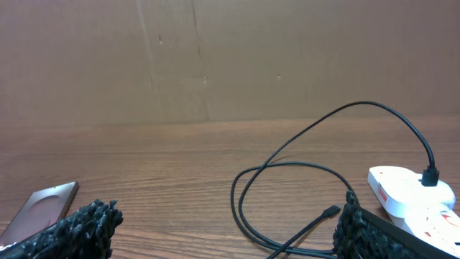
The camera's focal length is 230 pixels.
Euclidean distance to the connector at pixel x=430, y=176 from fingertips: 28 centimeters
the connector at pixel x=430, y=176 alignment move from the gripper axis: 23 centimeters to the right / 9 centimeters down
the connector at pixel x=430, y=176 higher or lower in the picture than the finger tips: higher
